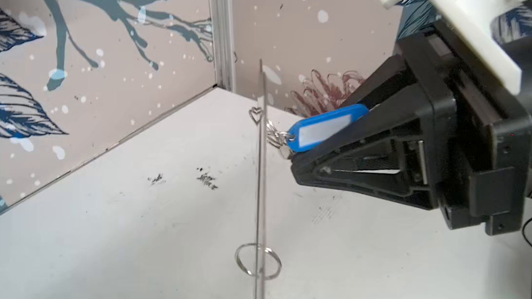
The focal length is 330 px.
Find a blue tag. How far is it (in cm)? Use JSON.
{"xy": [317, 128], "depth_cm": 19.0}
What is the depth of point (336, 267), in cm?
45.2
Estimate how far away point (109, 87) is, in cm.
66.2
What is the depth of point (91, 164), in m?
0.628
